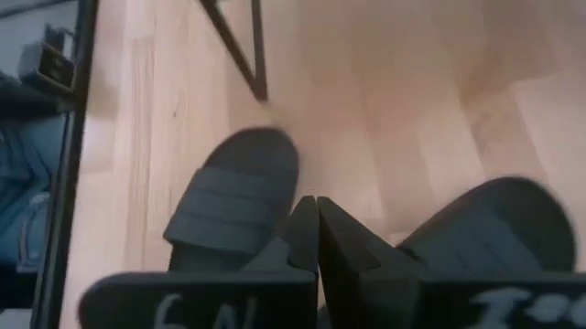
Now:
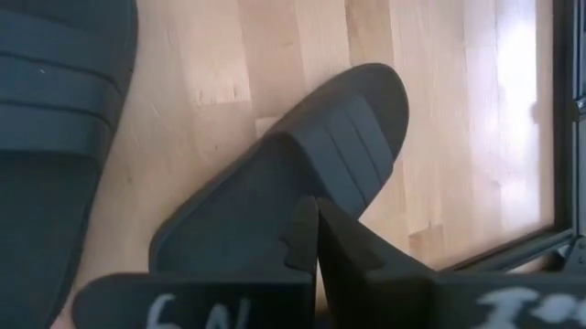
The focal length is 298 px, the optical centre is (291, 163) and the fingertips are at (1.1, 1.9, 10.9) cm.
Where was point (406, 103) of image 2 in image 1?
[566, 220]
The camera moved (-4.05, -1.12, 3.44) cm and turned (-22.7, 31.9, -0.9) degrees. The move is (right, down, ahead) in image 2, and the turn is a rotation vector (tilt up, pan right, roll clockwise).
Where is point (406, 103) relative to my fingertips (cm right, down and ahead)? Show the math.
In image 1: (566, 220)
Lens distortion: small
Without the rotation = (566, 220) rotated by (22.7, -31.9, 0.9) degrees = (348, 100)
Disparity in x = 348 - 406 = -58 px
Pixels from centre = 348 - 291 = 57 px
Depth = (focal length · move right - pixels from centre · move ahead) / disparity = (298 · (-4.05) - 57 · 3.44) / (-58) = (-1206.9 - 196.08) / (-58) = -1402.98 / (-58) = 24.2 cm
Right of the camera = (x - centre x) · depth / focal length = (406 - 291) · 24.2 / 298 = 9.3 cm
Down from the camera = (y - centre y) · depth / focal length = (103 - 163) · 24.2 / 298 = -4.9 cm
From the fingertips = (right, down, depth) - fingertips = (9.3, -4.9, 24.2) - (1.1, 1.9, 10.9) = (8.2, -6.8, 13.3) cm
Between the fingers? no
